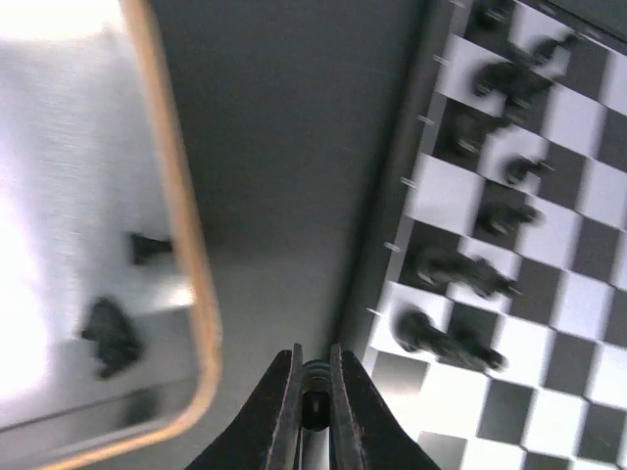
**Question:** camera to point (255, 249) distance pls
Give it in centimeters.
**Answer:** Approximately 18.0 cm.

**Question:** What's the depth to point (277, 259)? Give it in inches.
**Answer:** 7.2 in.

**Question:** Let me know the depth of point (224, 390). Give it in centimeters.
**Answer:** Point (224, 390) sits about 17.6 cm away.

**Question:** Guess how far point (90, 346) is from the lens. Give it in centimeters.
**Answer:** It's roughly 16.2 cm from the lens.

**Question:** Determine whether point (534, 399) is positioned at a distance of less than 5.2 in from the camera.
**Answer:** No.

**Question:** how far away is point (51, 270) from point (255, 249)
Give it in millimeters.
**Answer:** Roughly 85 mm.

